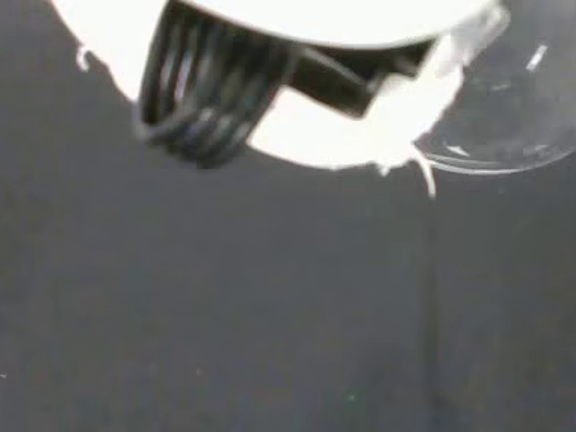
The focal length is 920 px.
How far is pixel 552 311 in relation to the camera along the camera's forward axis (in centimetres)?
29.4

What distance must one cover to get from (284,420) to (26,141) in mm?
133

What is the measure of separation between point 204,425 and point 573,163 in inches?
6.56

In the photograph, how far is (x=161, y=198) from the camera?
311mm

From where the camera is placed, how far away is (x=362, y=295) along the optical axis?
29.3 cm

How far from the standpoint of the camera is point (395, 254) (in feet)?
0.997

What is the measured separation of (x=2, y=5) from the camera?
0.361 m

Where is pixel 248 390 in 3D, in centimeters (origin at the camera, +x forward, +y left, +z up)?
(27.1, 1.1, -5.1)

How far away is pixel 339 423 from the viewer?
0.872 ft

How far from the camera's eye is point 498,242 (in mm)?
310

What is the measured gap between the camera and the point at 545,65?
365 mm

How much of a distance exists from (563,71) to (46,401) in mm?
230

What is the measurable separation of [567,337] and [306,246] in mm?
89

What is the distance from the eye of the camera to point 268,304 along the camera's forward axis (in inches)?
11.39

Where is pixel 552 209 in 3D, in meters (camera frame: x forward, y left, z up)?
(0.320, -0.093, 0.003)

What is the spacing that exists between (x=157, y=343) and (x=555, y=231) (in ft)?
0.459

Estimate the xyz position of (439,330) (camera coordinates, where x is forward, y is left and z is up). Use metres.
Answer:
(0.287, -0.048, -0.036)
